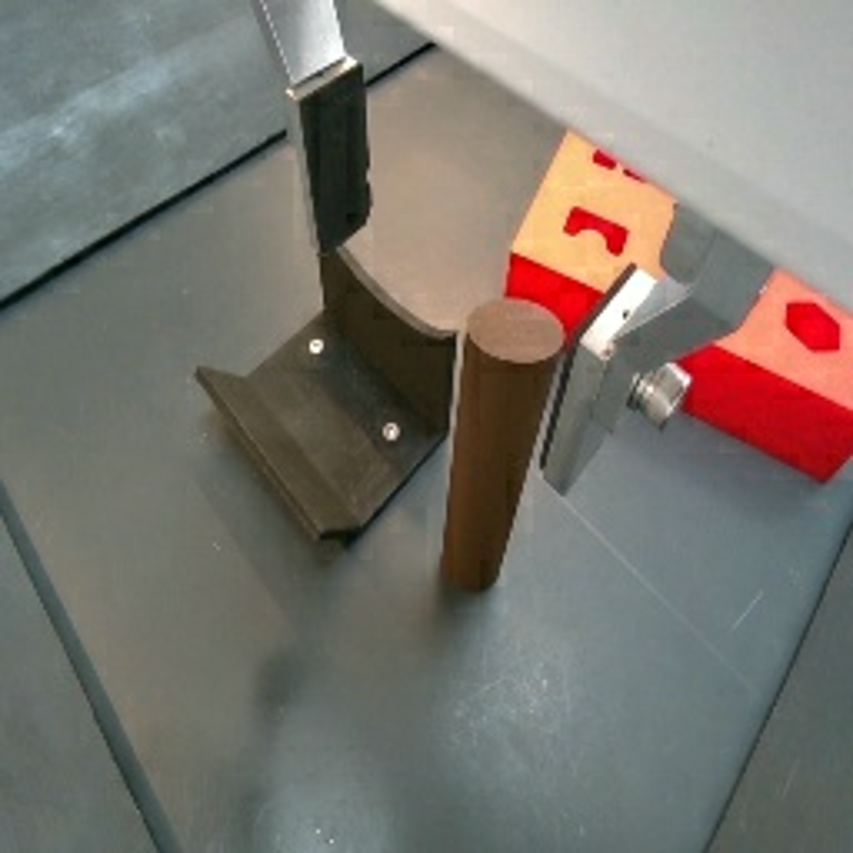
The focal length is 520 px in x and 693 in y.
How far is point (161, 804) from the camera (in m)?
0.248
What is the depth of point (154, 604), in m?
0.290
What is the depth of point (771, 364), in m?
0.310
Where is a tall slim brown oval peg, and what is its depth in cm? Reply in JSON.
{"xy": [511, 351], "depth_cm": 17.8}
